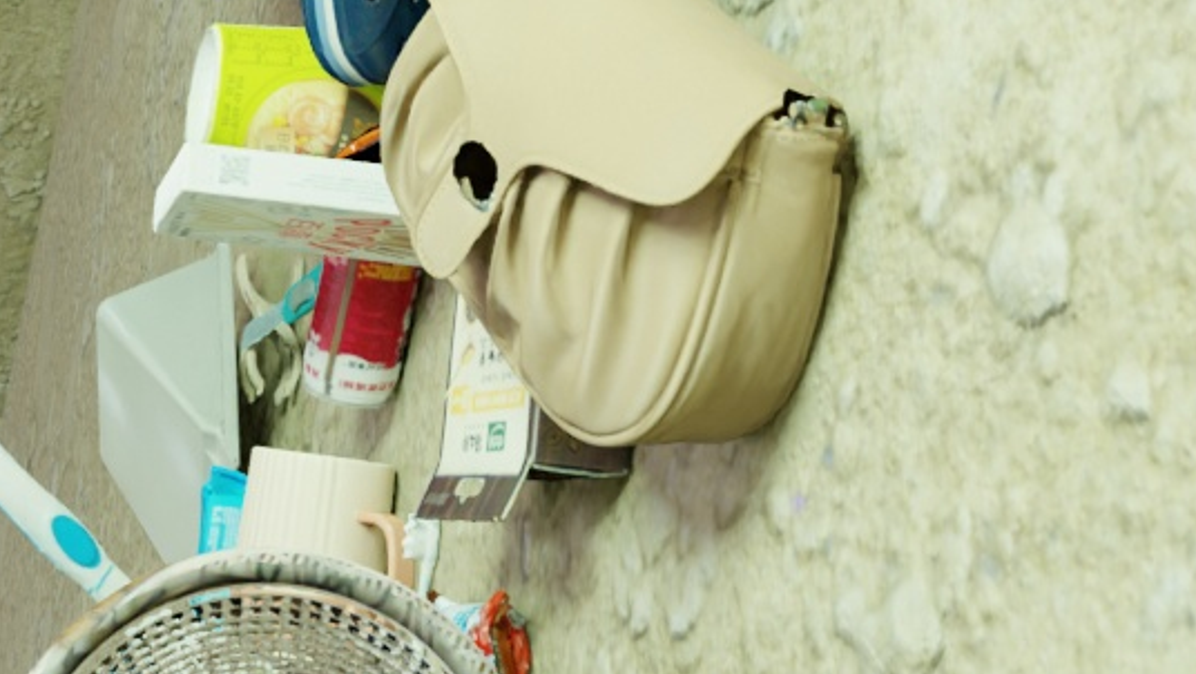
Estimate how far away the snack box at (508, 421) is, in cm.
84.3
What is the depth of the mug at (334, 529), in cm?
108.4
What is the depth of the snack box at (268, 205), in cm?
101.7
